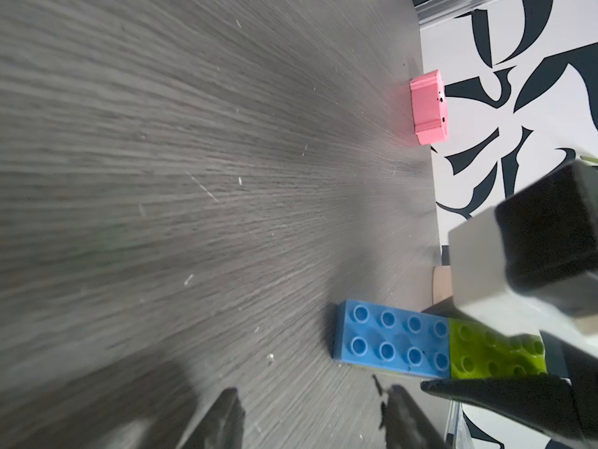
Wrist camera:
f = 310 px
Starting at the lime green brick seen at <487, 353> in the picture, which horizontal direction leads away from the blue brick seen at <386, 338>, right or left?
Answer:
right
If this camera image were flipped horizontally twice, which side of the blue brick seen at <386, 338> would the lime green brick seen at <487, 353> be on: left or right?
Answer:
right
